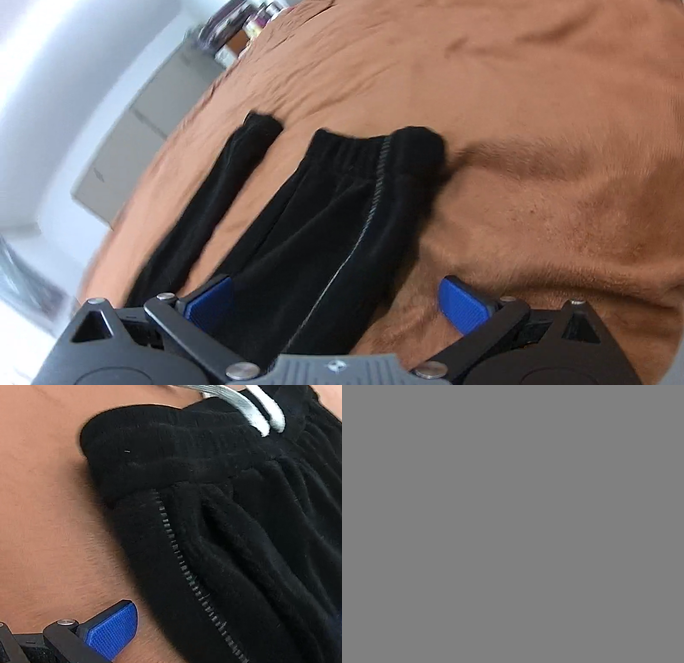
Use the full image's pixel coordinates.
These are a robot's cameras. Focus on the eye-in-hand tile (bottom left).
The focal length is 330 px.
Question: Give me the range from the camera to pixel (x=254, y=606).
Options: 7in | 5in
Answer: 7in

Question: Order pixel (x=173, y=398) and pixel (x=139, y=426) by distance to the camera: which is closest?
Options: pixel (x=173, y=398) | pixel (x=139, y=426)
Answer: pixel (x=139, y=426)

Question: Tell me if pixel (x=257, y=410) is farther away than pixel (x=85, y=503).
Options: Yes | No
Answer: Yes

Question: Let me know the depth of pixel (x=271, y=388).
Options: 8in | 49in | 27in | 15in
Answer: 15in

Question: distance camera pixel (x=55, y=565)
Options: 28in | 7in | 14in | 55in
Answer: 7in

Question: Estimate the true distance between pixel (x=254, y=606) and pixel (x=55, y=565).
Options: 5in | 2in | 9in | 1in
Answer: 5in

